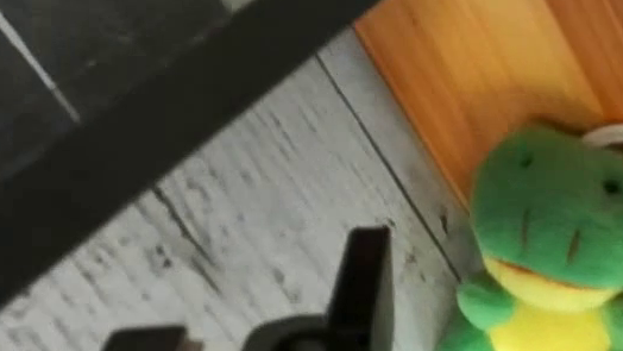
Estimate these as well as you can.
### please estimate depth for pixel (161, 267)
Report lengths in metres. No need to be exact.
0.16

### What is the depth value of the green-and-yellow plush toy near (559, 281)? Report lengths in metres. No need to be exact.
0.16

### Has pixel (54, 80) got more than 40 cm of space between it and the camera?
No

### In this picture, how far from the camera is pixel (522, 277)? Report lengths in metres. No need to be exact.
0.17

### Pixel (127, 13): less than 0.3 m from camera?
Yes

